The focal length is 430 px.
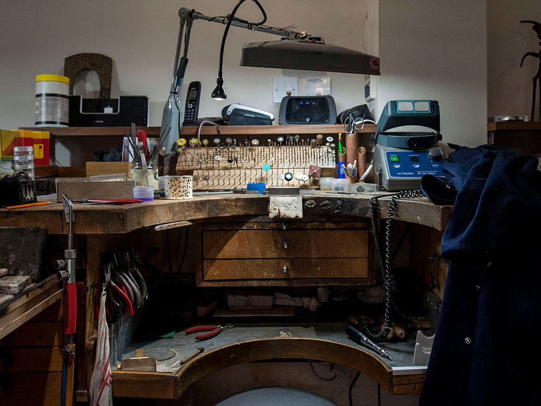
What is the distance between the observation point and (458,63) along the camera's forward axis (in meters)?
2.35

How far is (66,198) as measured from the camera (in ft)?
4.17

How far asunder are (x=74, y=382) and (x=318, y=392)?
137 cm

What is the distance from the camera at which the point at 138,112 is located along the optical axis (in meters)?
2.44

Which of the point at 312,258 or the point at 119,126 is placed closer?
the point at 312,258

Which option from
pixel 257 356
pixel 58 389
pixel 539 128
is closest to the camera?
pixel 58 389

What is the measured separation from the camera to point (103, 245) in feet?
4.85

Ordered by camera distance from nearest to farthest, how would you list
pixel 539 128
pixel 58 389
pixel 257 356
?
pixel 58 389
pixel 257 356
pixel 539 128

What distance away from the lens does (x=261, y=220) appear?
174 centimetres

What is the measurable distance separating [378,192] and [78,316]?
132 centimetres

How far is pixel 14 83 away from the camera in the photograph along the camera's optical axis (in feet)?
8.51

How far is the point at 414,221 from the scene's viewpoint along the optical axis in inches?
57.2

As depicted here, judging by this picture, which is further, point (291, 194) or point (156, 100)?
point (156, 100)

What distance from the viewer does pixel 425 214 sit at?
1.39 meters

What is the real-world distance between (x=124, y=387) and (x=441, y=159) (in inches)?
57.8

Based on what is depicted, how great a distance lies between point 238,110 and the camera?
2.36 m

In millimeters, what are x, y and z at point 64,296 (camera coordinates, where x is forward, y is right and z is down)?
(1314, -639, 288)

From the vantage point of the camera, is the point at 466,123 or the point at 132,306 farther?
the point at 466,123

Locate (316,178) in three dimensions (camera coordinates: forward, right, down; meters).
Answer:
(2.32, 0.25, -0.13)

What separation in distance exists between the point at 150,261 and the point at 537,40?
2634mm

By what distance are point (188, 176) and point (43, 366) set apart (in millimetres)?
840

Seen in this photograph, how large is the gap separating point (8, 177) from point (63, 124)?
111 cm

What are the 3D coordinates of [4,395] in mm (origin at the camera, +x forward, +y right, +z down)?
(1350, -846, 613)
